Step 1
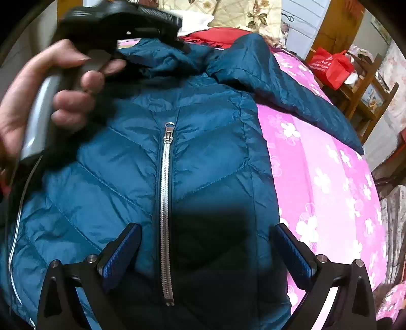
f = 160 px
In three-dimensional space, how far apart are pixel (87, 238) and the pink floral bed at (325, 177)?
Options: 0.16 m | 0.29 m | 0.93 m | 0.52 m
0.29 m
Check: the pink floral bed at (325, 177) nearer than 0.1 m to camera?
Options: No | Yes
No
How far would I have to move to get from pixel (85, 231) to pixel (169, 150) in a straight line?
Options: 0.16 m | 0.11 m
0.11 m
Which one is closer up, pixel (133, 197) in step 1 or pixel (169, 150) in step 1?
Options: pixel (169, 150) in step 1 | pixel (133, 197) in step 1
pixel (133, 197) in step 1
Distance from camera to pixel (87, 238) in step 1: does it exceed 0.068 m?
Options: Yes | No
Yes
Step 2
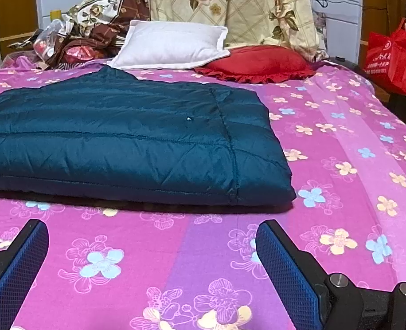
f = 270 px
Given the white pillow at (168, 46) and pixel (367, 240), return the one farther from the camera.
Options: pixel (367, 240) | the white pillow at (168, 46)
the white pillow at (168, 46)
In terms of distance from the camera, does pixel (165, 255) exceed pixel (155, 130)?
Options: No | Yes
No
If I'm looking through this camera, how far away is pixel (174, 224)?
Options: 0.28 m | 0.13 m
0.28 m
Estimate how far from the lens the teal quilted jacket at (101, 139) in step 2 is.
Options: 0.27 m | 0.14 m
0.27 m
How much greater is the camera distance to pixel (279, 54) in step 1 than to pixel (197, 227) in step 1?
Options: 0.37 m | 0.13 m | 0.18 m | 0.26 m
0.37 m
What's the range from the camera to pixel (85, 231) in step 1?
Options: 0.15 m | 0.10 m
0.10 m
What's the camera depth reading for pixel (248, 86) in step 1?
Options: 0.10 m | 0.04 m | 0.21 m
0.21 m
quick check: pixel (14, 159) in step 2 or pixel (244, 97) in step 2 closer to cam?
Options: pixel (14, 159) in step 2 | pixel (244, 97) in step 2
pixel (14, 159) in step 2
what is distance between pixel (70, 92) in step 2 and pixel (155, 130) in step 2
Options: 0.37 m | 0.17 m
0.17 m
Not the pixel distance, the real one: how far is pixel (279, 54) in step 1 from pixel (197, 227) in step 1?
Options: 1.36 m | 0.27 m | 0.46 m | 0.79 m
0.79 m
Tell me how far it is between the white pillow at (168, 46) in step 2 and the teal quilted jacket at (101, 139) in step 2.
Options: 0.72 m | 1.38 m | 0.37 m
0.72 m
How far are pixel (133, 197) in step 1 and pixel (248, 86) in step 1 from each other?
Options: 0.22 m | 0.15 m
0.22 m
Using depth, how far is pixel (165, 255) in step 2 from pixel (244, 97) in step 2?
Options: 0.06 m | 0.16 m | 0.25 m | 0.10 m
0.25 m
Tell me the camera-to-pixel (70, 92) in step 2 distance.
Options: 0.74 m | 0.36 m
0.36 m
